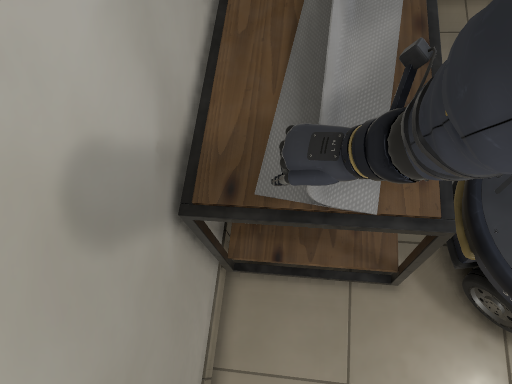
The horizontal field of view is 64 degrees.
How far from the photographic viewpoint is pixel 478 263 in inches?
33.94

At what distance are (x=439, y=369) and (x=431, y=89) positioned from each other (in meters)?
0.934

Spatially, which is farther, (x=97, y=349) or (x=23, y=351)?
(x=97, y=349)

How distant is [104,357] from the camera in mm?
492

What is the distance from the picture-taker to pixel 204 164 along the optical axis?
2.351 feet

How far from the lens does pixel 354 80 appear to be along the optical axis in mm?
740

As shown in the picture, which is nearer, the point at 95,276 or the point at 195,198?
the point at 95,276

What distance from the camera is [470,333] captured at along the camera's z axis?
971mm

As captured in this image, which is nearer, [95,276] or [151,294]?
[95,276]

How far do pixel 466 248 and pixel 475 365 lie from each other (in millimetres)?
295

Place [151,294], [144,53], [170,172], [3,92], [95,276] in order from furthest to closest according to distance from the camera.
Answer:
[170,172], [151,294], [144,53], [95,276], [3,92]

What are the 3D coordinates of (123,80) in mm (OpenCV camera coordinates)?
(-164, -138, 502)

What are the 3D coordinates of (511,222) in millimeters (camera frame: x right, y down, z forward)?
(507, 60, 806)

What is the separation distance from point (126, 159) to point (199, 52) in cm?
36.4

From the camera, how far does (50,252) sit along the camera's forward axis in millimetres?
381

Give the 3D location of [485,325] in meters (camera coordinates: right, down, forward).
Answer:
(0.550, 0.320, 0.974)

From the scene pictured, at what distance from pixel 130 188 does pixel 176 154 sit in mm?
176

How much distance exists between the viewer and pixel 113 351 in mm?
513

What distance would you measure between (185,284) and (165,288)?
10.7 centimetres

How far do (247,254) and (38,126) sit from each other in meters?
0.687

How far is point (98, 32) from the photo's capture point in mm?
442

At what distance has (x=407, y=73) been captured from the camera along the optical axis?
414 mm

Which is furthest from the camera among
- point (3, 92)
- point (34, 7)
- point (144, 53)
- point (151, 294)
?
point (151, 294)
